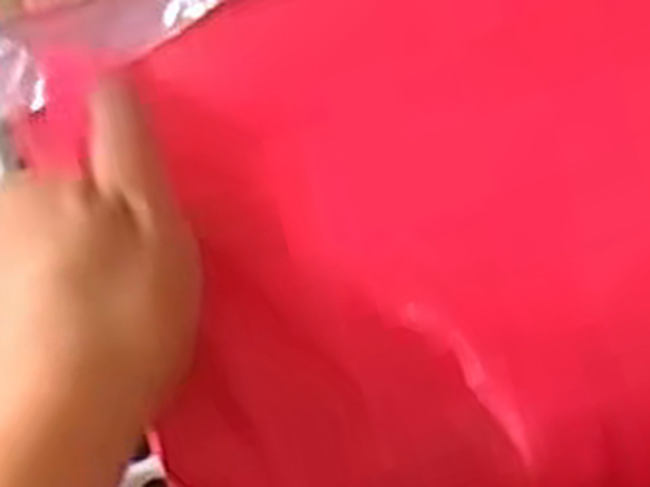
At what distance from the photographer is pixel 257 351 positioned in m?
0.384

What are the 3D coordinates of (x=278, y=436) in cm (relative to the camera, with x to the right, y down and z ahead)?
(-1.2, 5.0, 38.1)

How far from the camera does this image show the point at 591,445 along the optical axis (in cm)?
38.5

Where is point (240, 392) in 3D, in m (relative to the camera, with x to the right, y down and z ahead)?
(-0.022, 0.039, 0.383)

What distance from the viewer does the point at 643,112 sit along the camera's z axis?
0.403m

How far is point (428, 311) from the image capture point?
15.09 inches

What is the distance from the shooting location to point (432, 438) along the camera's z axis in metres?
0.383

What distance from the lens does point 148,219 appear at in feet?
1.241

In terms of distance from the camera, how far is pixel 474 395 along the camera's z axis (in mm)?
383

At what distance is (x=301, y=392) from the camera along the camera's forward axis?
38.3cm

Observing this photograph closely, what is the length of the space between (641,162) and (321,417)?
0.111 m

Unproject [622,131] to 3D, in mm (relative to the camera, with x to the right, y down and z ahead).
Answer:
(82, -31, 401)

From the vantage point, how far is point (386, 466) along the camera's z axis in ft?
1.255
